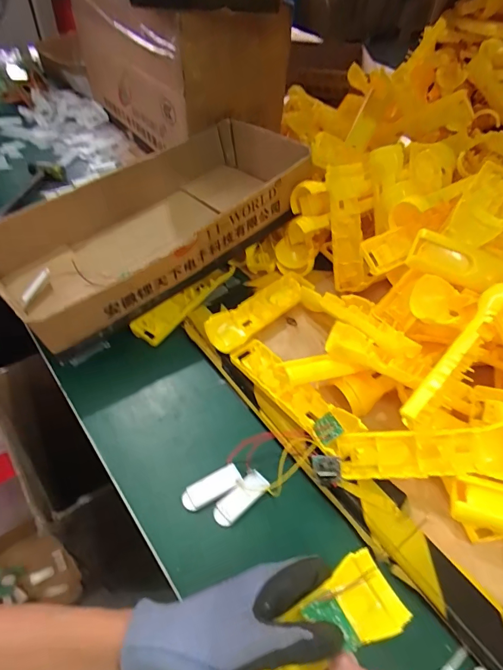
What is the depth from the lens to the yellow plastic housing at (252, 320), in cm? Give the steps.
Opposite edges: (209, 340), (301, 291)
True span across the view: about 13.2 cm
Span in the image = sqrt((301 - 209)^2 + (340 - 291)^2) = 104 px
Focal length: about 410 px
Depth = focal length * true span / span in the image = 410 * 13.2 / 104 = 52.0 cm
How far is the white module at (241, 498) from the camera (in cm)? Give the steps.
Opposite edges: (215, 522), (263, 477)
True span across the view: about 6.2 cm
Span in the image = sqrt((263 - 215)^2 + (522 - 477)^2) = 66 px
Depth = focal length * true span / span in the image = 410 * 6.2 / 66 = 38.5 cm
